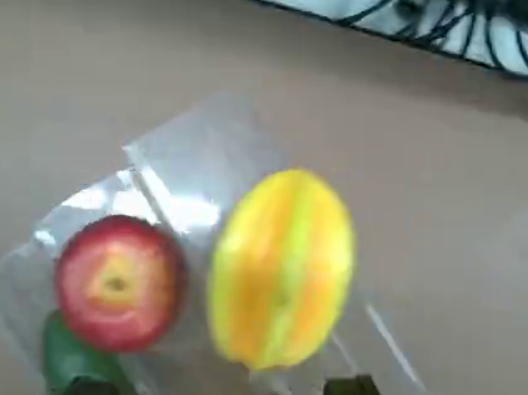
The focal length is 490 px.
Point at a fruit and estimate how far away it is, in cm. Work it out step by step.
Pixel: (283, 259)
Endpoints: (249, 367), (313, 173)
Apparent span = √((313 - 249)² + (367 - 173)²) = 204 px
Real span ≈ 10.1 cm
Distance = focal length × real span / apparent span = 490 × 10.1 / 204 = 24.3 cm
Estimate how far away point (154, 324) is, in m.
0.27
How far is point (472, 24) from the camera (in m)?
0.44
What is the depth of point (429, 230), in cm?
46.5
